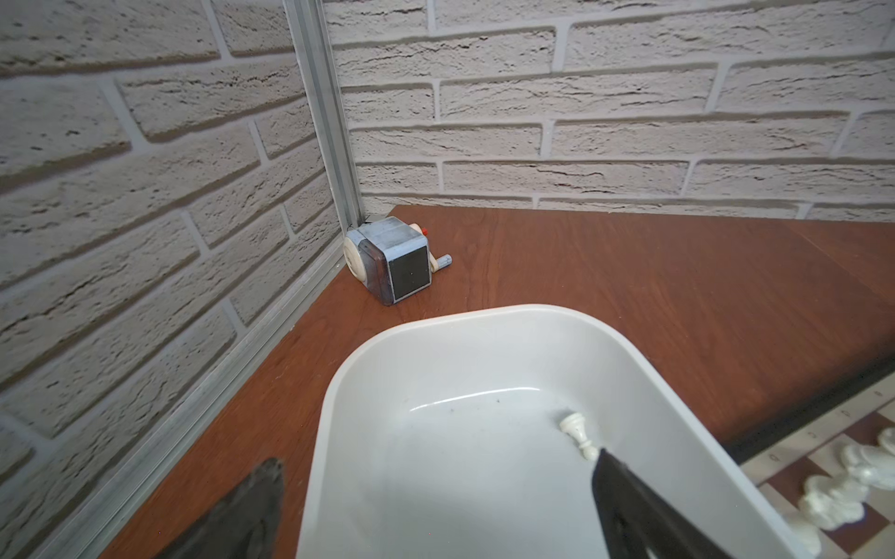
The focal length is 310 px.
The white tub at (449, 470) lies roughly 4 inches from the fingertips.
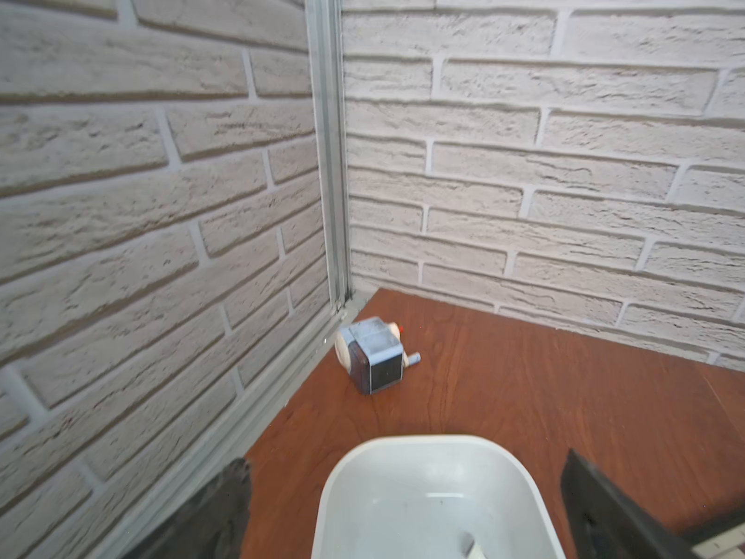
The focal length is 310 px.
The white tub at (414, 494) lies roughly 9 inches from the fingertips.
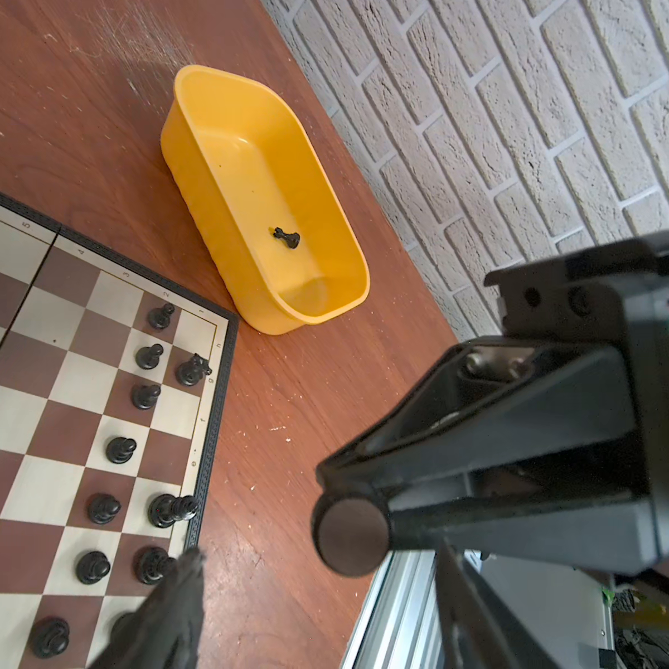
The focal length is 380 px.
The yellow tub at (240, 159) lies roughly 18 inches from the fingertips.
